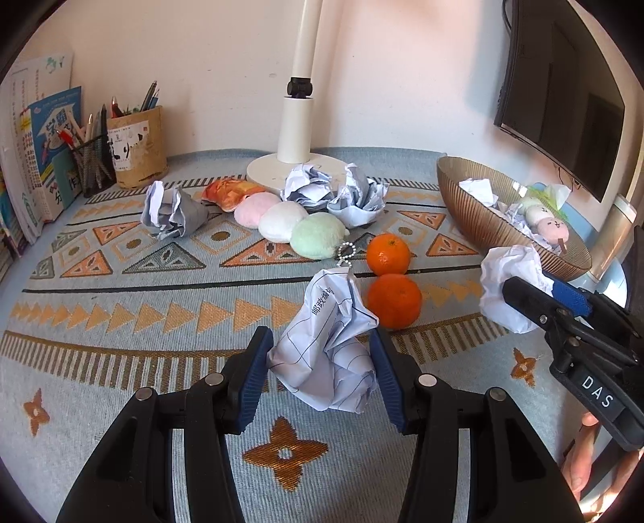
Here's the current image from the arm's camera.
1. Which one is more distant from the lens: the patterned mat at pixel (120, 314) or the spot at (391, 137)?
the spot at (391, 137)
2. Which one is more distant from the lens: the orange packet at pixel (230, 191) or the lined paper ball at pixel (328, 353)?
the orange packet
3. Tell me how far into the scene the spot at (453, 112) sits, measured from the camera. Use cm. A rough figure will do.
about 38cm
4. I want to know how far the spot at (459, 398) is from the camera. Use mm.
about 66mm
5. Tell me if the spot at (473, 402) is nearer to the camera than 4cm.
no
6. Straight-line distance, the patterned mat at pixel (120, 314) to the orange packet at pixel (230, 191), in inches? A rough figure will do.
about 6in
